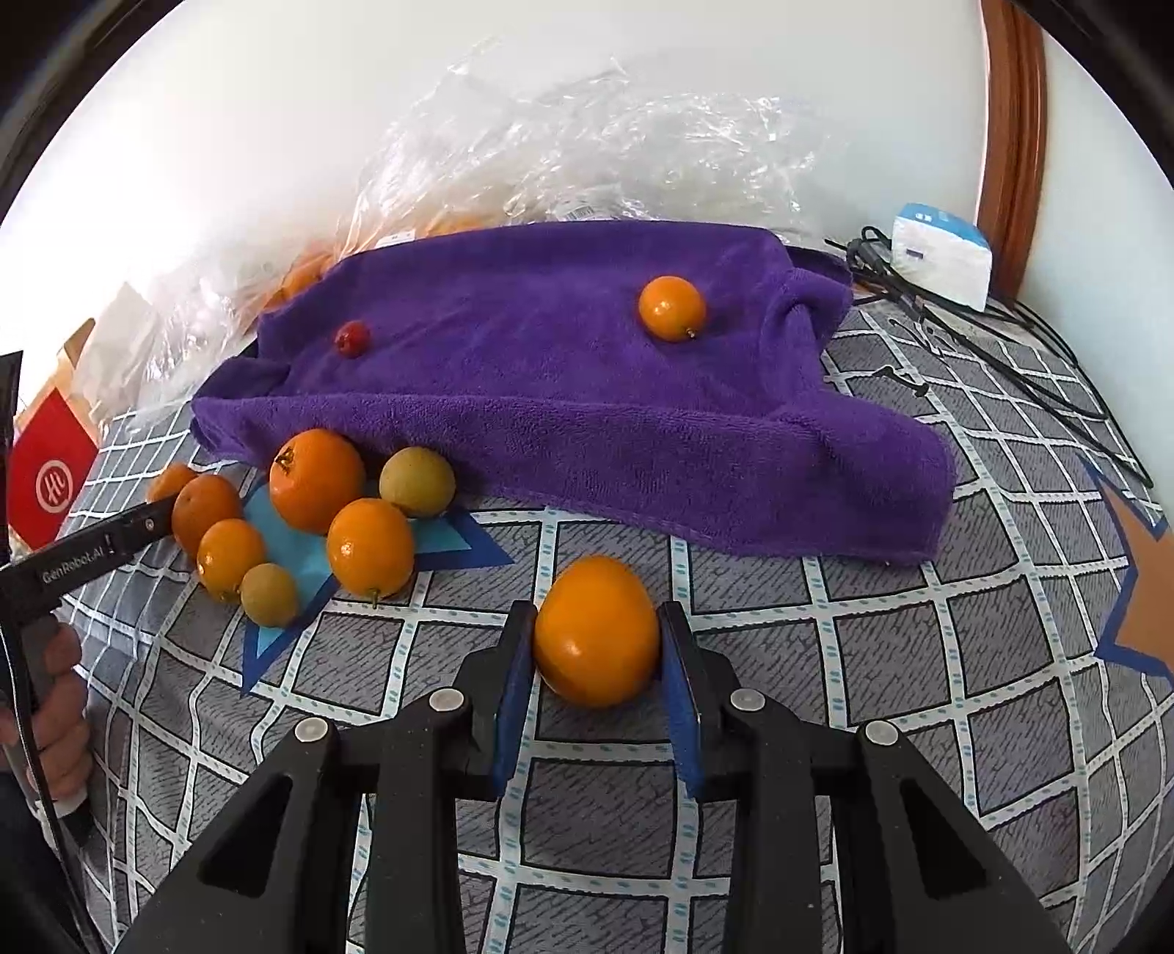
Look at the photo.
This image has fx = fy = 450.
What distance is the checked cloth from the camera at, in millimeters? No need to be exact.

Its depth is about 105 millimeters.

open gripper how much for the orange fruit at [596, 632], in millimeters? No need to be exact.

About 29 millimeters, judging by the image.

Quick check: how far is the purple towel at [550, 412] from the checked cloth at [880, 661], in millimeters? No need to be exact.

roughly 123 millimeters

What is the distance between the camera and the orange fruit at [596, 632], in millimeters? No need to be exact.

It's roughly 97 millimeters from the lens.

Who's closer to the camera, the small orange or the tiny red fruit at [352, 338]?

The small orange sits closer.

